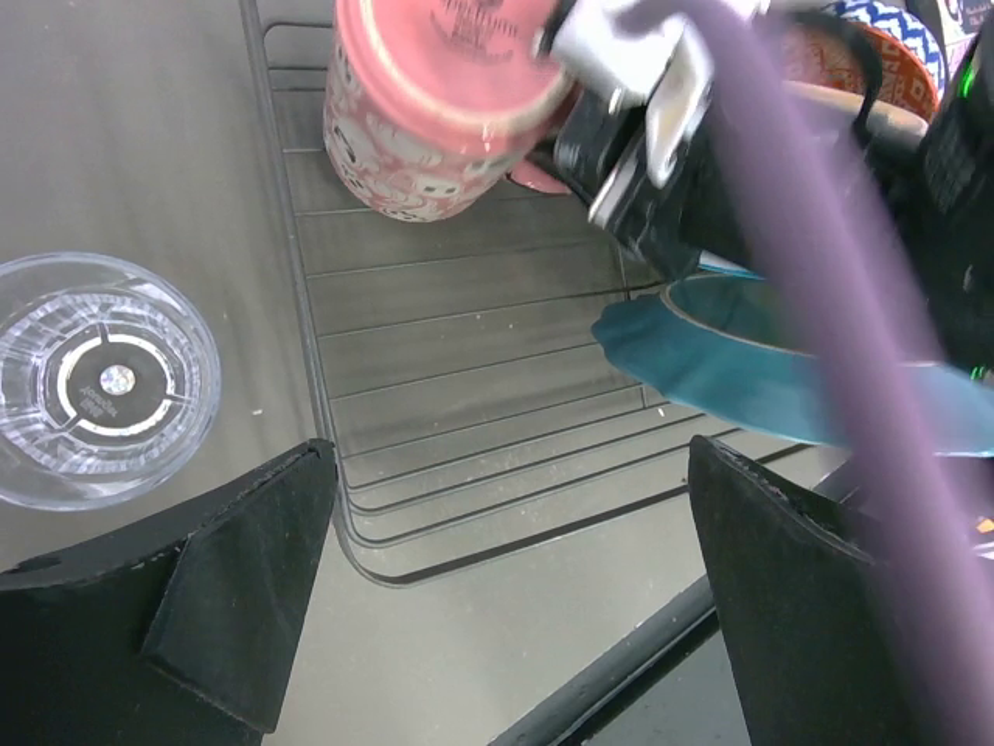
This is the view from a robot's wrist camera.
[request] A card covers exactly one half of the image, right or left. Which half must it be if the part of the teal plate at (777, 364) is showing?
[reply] left
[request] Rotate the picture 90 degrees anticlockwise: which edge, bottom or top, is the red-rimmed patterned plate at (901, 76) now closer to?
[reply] top
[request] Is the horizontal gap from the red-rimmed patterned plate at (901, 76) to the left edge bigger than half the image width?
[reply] yes
